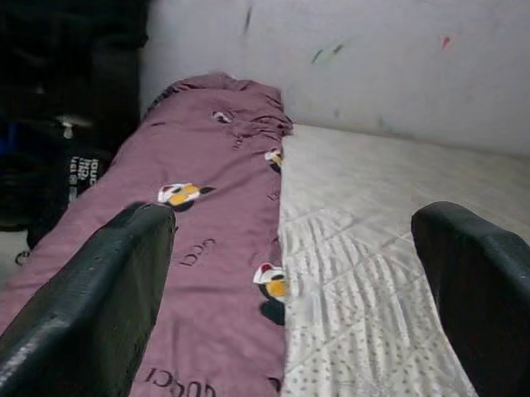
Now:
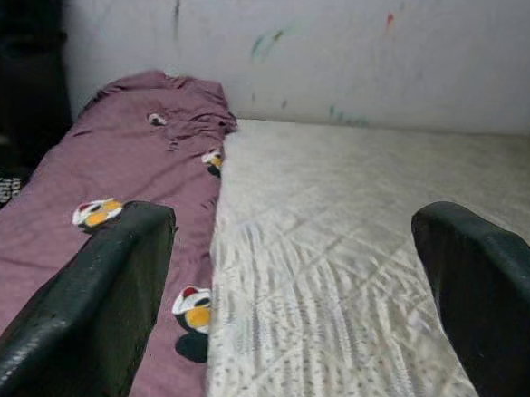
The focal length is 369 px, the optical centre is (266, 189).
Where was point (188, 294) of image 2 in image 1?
[266, 269]
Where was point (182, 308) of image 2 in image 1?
[262, 280]
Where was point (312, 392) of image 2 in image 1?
[375, 361]
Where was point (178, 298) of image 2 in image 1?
[257, 271]
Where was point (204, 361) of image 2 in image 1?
[283, 324]
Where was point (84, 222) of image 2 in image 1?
[168, 201]
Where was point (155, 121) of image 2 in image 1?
[220, 118]
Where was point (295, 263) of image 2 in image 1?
[354, 255]
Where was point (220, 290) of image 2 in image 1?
[290, 270]
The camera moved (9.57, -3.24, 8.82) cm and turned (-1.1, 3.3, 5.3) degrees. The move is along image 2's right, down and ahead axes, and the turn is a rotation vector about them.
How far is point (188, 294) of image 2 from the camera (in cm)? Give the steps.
Same point in image 1: (266, 269)
Lens distortion: small
Corrected for the turn = (266, 269) rotated by (1.1, -3.3, -5.3) degrees = (252, 262)
Parallax in x = 252 - 188 = 64 px
Pixels from centre = 252 - 266 = -14 px
Depth = (focal length · move right - pixels from centre · move ahead) / parallax = (369 · 9.57 - (-14) · 8.82) / 64 = (3531.33 - (-123.48)) / 64 = 3654.81 / 64 = 57.1 cm
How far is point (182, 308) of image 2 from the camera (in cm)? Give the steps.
Same point in image 1: (262, 280)
Lens distortion: small
Corrected for the turn = (262, 280) rotated by (1.1, -3.3, -5.3) degrees = (249, 274)
Parallax in x = 249 - 182 = 67 px
Pixels from centre = 249 - 266 = -17 px
Depth = (focal length · move right - pixels from centre · move ahead) / parallax = (369 · 9.57 - (-17) · 8.82) / 67 = (3531.33 - (-149.94)) / 67 = 3681.27 / 67 = 54.9 cm
